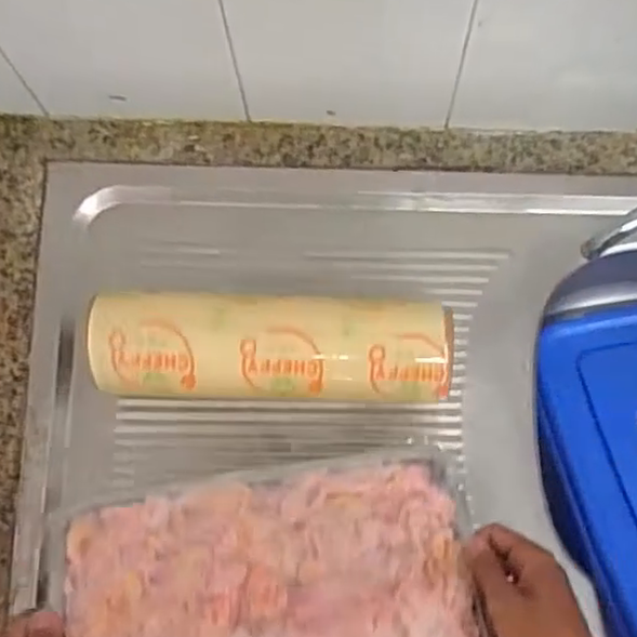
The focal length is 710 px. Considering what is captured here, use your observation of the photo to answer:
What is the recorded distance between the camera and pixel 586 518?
2.114 feet

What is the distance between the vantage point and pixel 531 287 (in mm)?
694

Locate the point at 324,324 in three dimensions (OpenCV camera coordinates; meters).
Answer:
(0.008, 0.009, 0.608)

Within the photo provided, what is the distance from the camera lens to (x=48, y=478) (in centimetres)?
65.9

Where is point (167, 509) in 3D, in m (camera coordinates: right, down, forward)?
(-0.116, 0.152, 0.547)

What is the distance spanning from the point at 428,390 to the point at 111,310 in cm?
27.5

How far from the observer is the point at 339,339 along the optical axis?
606 mm

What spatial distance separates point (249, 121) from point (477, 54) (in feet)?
0.775

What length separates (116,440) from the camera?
0.683 meters

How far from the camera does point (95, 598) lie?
512 millimetres

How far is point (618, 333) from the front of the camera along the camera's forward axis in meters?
0.758

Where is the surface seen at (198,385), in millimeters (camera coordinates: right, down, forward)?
(-101, 62, 617)

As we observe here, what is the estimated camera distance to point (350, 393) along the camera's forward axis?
24.08 inches

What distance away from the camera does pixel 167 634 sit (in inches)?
19.13
